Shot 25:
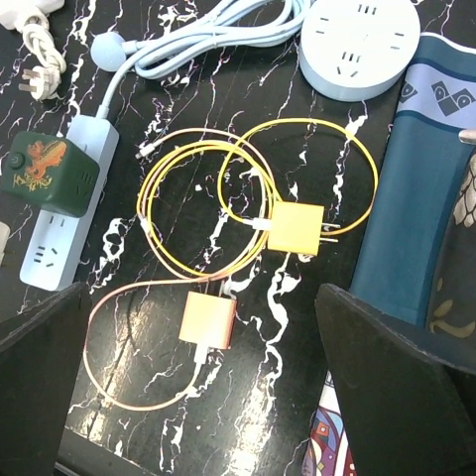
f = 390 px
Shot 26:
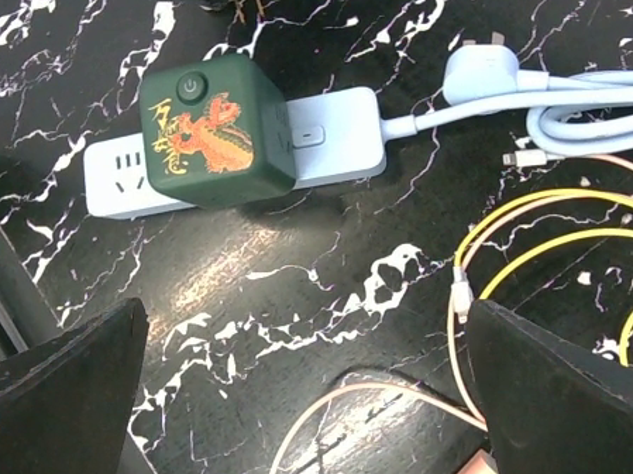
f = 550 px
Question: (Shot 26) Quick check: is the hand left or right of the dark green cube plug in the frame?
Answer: Right.

